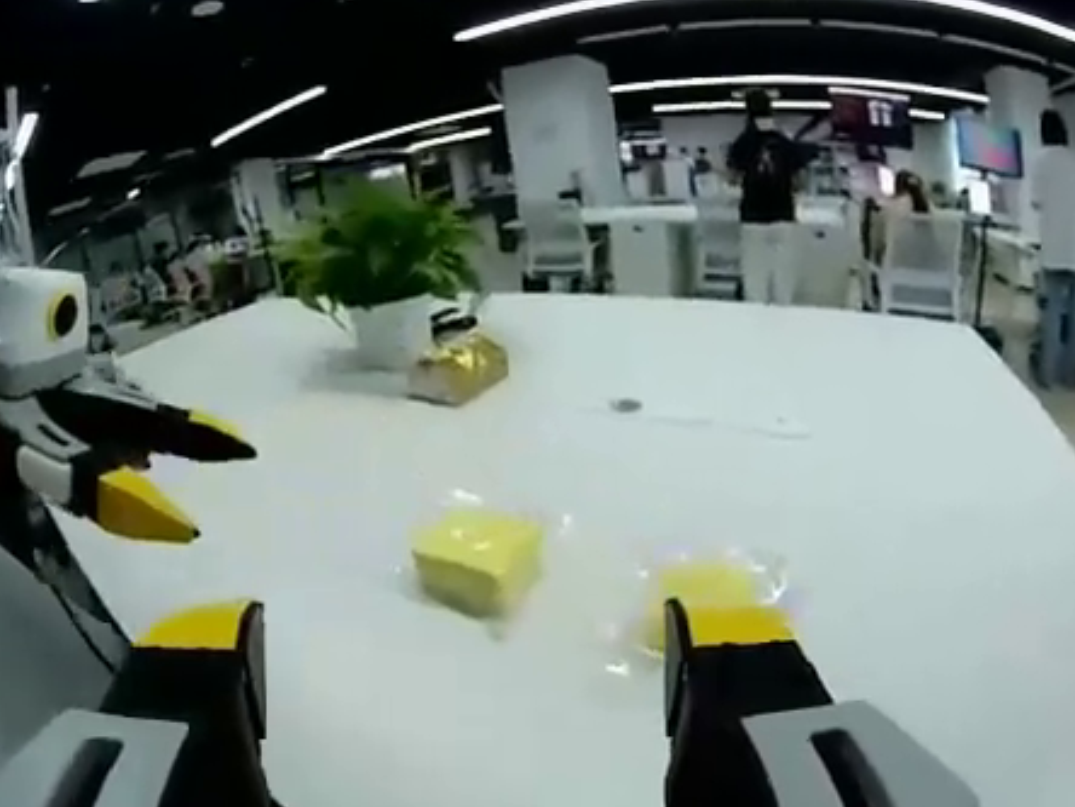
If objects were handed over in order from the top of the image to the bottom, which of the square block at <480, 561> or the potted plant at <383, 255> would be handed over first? the potted plant
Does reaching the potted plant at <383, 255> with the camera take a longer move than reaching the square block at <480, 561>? yes
